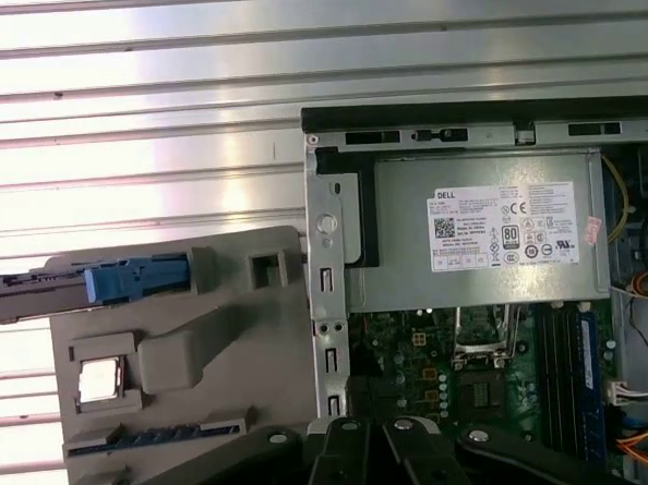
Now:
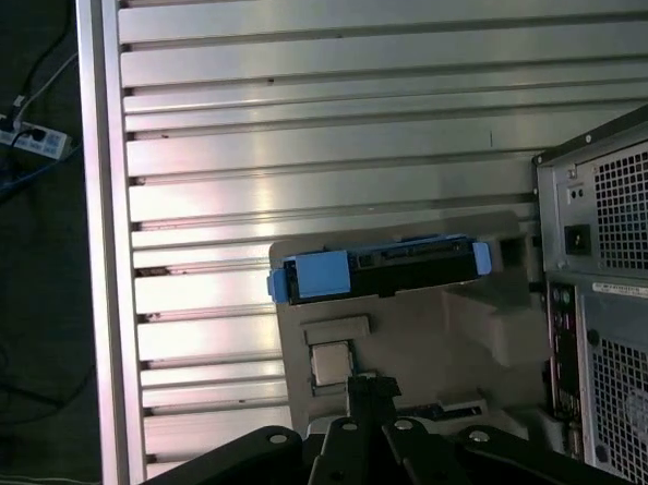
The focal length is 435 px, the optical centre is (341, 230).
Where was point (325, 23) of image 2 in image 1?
[110, 37]
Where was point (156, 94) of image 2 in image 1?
out of view
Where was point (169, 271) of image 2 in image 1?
out of view
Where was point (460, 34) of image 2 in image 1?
[246, 46]
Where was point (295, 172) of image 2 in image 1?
[76, 187]
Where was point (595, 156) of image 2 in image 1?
hidden
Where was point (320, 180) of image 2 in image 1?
[100, 195]
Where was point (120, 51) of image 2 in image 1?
out of view
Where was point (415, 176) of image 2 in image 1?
[195, 190]
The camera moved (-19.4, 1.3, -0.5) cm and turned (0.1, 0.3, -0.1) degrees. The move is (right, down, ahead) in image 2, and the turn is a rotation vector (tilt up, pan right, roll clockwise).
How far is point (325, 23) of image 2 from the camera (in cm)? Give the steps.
Same point in image 1: (110, 37)
Lens distortion: small
Without the rotation = (110, 37) rotated by (-0.1, -0.3, 0.1) degrees = (108, 37)
Shift in x = 108 − 325 = -217 px
Pixels from centre = 108 − 341 = -233 px
Depth = (focal length × move right − pixels from centre × move ahead) / shift = (435 × (-19.4) − (-233) × (-0.5)) / (-217) = (-8439 − 116.5) / (-217) = -8555.5 / (-217) = 39.4 cm
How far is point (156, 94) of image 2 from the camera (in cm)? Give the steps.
Same point in image 1: out of view, so can't triangulate
Depth ≈ 38.2 cm
